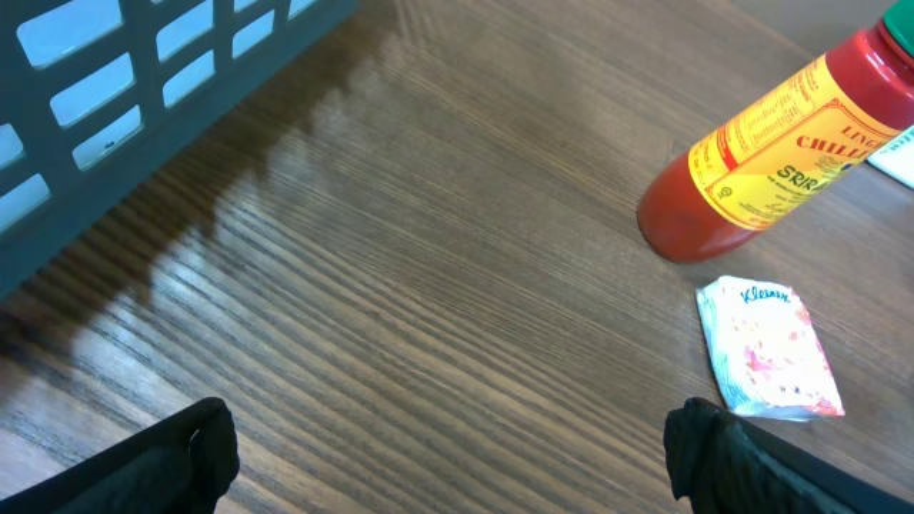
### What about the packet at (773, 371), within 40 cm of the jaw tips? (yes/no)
Yes

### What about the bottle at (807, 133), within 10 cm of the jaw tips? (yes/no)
No

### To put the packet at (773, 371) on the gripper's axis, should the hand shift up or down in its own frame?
Down

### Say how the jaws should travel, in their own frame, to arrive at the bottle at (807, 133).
15.3 cm right, 3.3 cm up and 13.4 cm forward

